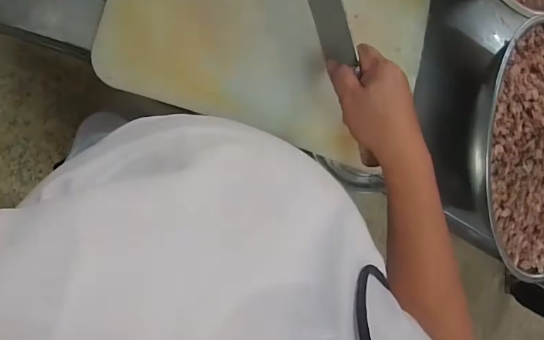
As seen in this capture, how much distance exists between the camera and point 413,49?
0.552 metres

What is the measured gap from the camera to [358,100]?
1.323 ft

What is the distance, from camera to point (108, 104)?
1.277m

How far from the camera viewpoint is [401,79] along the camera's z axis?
1.343 feet

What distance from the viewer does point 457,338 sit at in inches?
14.72

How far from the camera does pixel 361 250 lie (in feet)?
0.944

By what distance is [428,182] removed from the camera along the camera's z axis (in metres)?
0.393

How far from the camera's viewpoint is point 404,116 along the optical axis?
39.4 centimetres

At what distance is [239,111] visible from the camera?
18.53 inches
